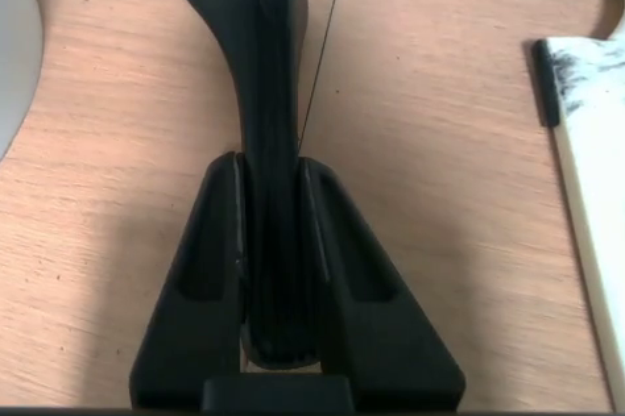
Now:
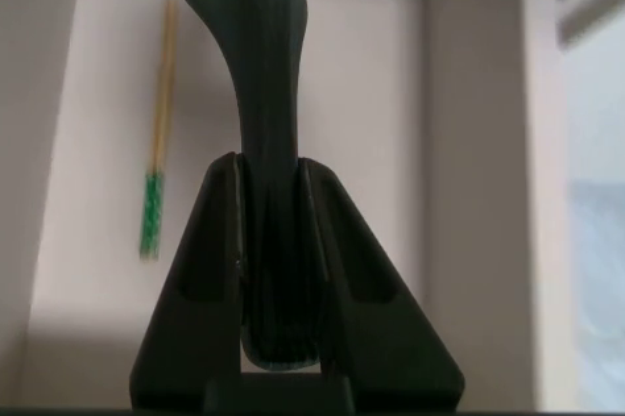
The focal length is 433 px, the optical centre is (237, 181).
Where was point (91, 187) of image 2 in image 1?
out of view
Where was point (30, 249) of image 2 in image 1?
out of view
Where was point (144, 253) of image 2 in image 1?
out of view
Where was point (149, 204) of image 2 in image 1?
out of view
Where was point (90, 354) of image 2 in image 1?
out of view
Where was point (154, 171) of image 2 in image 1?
out of view
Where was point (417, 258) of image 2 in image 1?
out of view
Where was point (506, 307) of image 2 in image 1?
out of view
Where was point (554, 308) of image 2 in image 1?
out of view
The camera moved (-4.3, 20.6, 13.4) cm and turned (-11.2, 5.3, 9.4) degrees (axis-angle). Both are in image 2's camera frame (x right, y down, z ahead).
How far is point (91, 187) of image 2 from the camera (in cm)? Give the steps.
Match in image 1: out of view, so can't triangulate
Estimated depth: about 37.2 cm
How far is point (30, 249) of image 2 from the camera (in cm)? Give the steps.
Match in image 1: out of view, so can't triangulate
Estimated depth: about 34.5 cm
